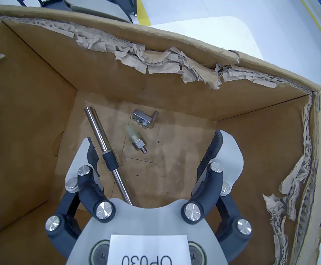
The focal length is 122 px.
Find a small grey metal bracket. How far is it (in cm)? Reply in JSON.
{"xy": [145, 120], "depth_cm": 22.1}
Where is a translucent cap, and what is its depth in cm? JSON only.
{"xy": [135, 138], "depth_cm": 21.8}
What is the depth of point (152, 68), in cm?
11.1
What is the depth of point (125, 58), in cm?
10.8
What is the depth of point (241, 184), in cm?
16.1
